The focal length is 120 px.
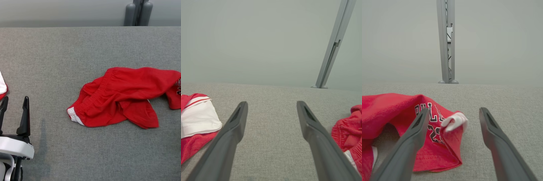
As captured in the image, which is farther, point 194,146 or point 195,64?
point 195,64

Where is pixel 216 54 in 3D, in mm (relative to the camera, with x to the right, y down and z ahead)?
(-277, -182, 639)

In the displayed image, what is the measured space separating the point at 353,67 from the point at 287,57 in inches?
15.53

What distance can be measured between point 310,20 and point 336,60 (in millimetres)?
263

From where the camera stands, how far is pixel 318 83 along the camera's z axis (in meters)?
0.746

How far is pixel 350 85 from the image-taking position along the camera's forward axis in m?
0.759

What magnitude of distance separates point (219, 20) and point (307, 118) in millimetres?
640

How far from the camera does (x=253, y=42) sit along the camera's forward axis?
0.617 meters

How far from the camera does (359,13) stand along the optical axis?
56.4 cm

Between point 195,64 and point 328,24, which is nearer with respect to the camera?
point 328,24

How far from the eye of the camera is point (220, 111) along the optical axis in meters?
0.277

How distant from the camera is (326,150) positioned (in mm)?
62

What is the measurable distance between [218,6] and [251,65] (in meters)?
0.290

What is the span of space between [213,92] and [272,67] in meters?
0.391

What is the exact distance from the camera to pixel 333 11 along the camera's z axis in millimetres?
556

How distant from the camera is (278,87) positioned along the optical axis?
16.61 inches

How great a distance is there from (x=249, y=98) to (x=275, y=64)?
1.261ft

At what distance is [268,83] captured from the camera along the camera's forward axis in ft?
2.381

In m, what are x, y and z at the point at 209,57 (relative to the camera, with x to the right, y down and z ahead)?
(-0.316, -0.170, 0.645)

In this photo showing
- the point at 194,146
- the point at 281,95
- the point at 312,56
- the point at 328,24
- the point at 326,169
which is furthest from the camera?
the point at 312,56

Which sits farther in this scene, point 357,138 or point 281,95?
point 281,95

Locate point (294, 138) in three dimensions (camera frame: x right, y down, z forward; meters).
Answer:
(0.043, 0.088, 0.222)

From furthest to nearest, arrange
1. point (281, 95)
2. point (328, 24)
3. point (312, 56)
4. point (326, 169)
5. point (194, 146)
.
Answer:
point (312, 56)
point (328, 24)
point (281, 95)
point (194, 146)
point (326, 169)
